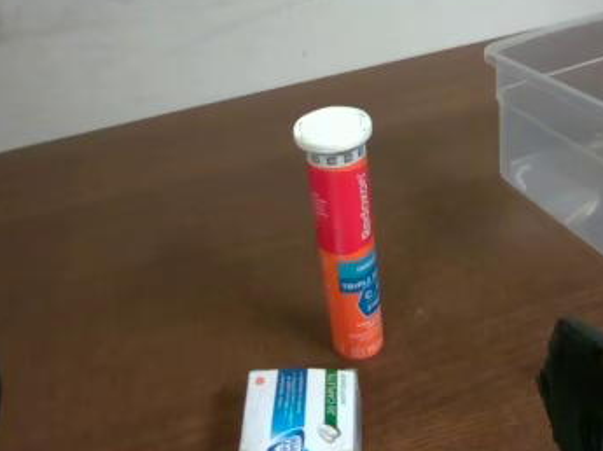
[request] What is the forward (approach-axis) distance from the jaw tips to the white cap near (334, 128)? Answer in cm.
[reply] 15.2 centimetres.
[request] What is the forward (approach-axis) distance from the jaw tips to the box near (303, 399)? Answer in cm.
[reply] 10.9 centimetres.
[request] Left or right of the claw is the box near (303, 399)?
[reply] Hmm, right.
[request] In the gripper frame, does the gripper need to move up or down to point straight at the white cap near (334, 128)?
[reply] Move down.
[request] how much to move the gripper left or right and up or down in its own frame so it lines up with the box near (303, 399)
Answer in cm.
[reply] Move 1.3 centimetres to the right and 13.9 centimetres down.
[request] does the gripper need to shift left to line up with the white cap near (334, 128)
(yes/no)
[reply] No
